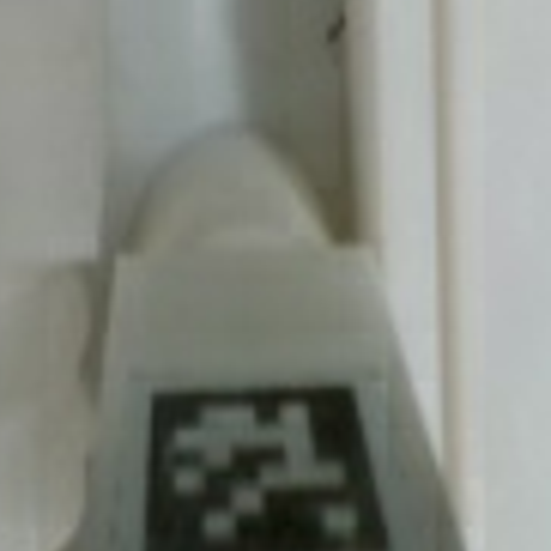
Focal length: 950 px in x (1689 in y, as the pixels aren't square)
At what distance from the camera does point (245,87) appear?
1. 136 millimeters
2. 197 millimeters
1
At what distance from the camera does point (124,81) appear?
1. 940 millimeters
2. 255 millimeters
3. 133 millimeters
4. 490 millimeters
3
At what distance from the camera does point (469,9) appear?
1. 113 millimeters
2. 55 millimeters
1
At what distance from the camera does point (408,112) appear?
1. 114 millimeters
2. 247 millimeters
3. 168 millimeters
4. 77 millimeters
1
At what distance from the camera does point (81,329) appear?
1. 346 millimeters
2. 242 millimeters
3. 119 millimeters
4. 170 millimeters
3
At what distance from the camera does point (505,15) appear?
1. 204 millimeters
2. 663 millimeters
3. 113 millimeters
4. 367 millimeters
3
